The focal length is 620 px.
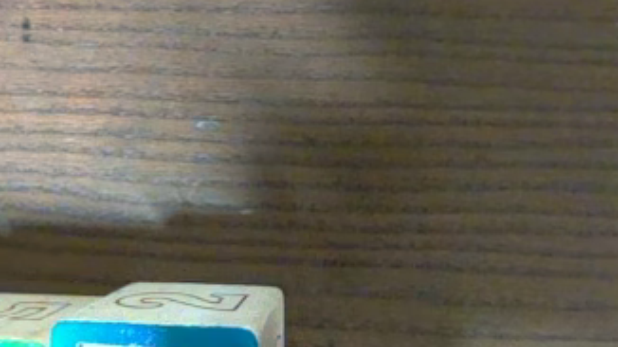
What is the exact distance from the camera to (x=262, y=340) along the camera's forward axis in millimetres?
85

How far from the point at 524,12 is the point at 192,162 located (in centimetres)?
6.5

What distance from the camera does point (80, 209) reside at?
11.5cm

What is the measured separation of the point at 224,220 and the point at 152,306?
0.03m

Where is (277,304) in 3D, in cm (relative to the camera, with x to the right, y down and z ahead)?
(-0.5, 2.2, 10.3)

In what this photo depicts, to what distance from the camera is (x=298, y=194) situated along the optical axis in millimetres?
112

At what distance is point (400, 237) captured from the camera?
111 mm

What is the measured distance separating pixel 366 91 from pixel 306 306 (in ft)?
0.13

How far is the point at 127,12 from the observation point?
11.4 centimetres

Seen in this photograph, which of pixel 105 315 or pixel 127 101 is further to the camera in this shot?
pixel 127 101

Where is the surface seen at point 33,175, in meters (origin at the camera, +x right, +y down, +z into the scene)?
(-0.052, 0.000, 0.115)

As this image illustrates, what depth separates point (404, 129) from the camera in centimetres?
11.1

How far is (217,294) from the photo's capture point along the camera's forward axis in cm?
10.4

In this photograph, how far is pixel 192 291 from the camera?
106mm

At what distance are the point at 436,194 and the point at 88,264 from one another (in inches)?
2.60

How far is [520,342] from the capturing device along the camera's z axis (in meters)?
0.11

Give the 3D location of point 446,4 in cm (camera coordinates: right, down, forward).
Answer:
(2.4, -3.0, 11.1)

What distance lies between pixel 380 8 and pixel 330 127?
2.3 cm

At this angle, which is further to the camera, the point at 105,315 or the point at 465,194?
the point at 465,194

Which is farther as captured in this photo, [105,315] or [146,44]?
[146,44]
